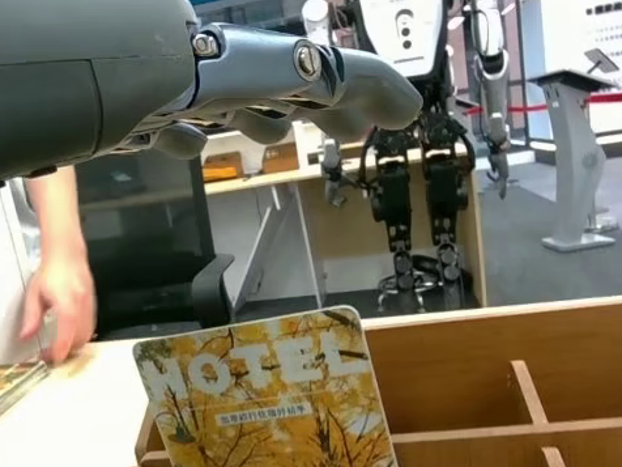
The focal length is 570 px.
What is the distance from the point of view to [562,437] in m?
0.119

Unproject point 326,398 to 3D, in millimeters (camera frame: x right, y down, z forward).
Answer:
(3, 34, 115)

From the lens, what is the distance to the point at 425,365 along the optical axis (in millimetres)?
147

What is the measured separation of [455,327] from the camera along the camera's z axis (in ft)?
0.475

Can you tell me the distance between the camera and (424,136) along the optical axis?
2028 mm

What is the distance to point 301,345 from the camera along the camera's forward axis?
11.2 cm

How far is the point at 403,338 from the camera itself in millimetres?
146

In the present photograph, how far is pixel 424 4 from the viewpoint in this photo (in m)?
1.872

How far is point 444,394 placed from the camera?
0.148m

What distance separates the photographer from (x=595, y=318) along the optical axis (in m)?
0.142
